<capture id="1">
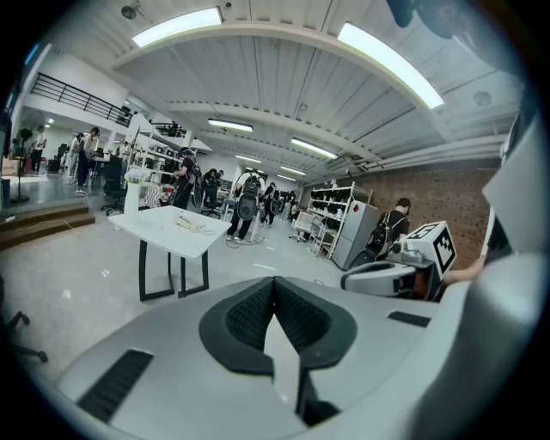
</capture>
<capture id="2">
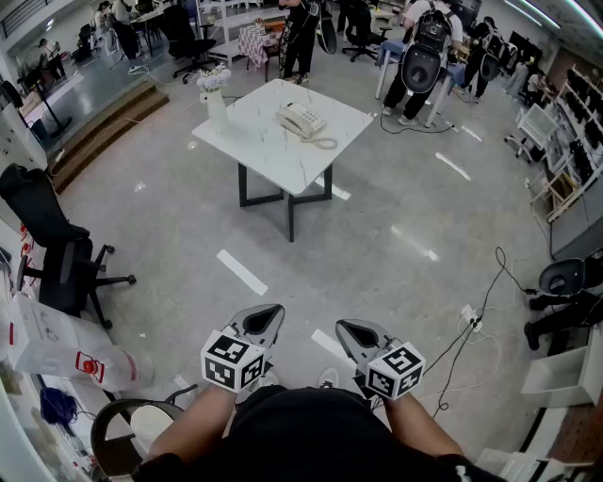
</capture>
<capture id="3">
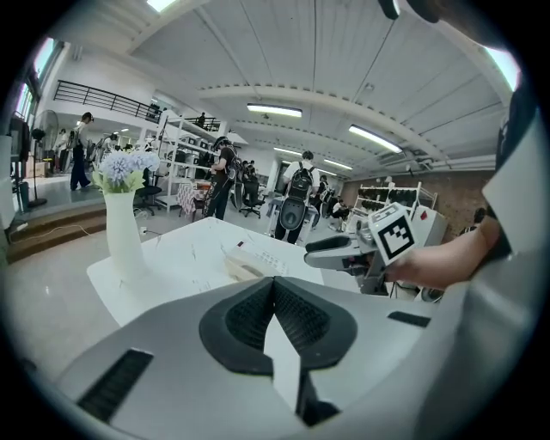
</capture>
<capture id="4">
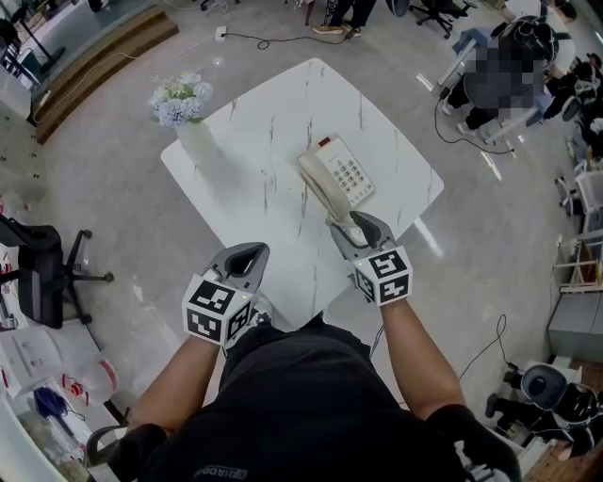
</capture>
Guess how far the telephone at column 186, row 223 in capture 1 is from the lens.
It's 3 feet away.
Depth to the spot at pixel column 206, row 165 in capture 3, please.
Maybe 10 feet.
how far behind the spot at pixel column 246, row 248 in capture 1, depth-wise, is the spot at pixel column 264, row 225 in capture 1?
It's 7 feet farther away.
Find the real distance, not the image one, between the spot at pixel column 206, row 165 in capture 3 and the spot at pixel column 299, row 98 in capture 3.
It comes to 8 feet.
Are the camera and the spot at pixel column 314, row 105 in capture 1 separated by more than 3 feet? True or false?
True
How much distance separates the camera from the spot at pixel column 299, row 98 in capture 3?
Its depth is about 6 feet.
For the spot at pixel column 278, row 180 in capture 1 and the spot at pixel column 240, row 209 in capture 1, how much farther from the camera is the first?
Estimated 10 feet.
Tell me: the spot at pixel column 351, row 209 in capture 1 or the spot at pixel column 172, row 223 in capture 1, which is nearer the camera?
The spot at pixel column 172, row 223 in capture 1, by the look of it.
